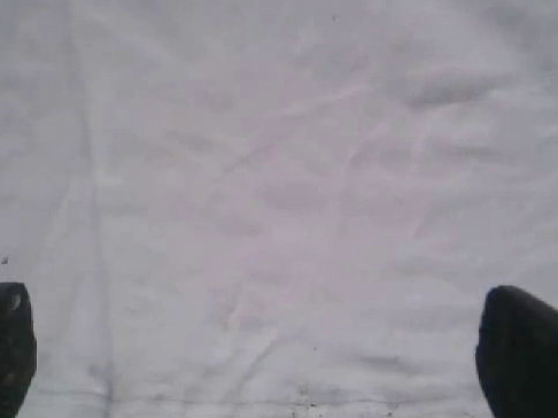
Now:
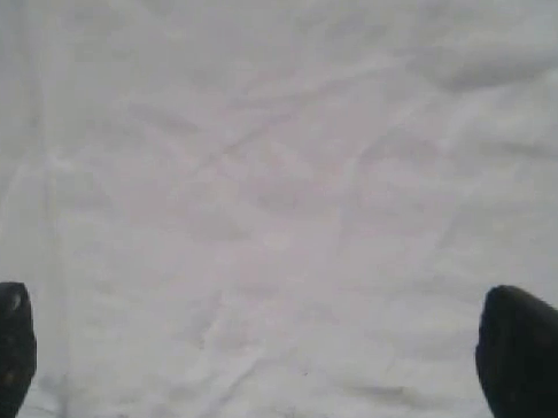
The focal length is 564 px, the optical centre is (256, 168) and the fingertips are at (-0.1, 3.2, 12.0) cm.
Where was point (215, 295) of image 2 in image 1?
[235, 284]
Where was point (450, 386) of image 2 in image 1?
[436, 353]
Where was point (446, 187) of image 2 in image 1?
[419, 186]
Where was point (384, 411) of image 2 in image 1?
[383, 378]
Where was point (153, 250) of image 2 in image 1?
[182, 248]
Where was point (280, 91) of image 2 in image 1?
[282, 113]
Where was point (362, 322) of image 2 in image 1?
[360, 301]
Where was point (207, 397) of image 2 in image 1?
[232, 375]
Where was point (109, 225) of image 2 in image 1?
[145, 228]
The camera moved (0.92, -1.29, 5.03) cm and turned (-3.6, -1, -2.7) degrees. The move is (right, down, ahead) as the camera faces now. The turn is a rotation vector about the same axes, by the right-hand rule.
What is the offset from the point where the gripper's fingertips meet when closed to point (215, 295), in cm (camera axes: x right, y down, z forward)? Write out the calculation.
Match in image 1: (235, 284)
Lens distortion: small
Corrected for the turn = (235, 284) rotated by (3.6, 1, 2.7) degrees = (240, 247)
Shift in y = 247 - 295 = -48 px
Pixels from centre = 247 - 168 = 79 px
Depth = (focal length · move down - pixels from centre · move ahead) / shift = (564 · (-1.29) - 79 · 5.03) / (-48) = (-727.56 - 397.37) / (-48) = -1124.93 / (-48) = 23.4 cm
Right of the camera = (x - centre x) · depth / focal length = (215 - 256) · 23.4 / 564 = -1.7 cm
Down from the camera = (y - centre y) · depth / focal length = (295 - 168) · 23.4 / 564 = 5.3 cm
Offset = (right, down, depth) - fingertips = (-1.7, 5.3, 23.4) - (-0.1, 3.2, 12.0) = (-1.6, 2.1, 11.4) cm
Would the fingertips close on that exact spot? no
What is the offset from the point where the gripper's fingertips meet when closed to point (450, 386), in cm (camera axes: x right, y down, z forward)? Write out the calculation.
Match in image 1: (436, 353)
Lens distortion: small
Corrected for the turn = (436, 353) rotated by (3.6, 1, 2.7) degrees = (435, 324)
Shift in y = 324 - 386 = -62 px
Pixels from centre = 324 - 168 = 156 px
Depth = (focal length · move down - pixels from centre · move ahead) / shift = (564 · (-1.29) - 156 · 5.03) / (-62) = (-727.56 - 784.68) / (-62) = -1512.24 / (-62) = 24.4 cm
Right of the camera ≈ 8.3 cm
Down from the camera ≈ 9.3 cm
Offset = (right, down, depth) - fingertips = (8.3, 9.3, 24.4) - (-0.1, 3.2, 12.0) = (8.4, 6.1, 12.4) cm
Would the fingertips close on that exact spot? no
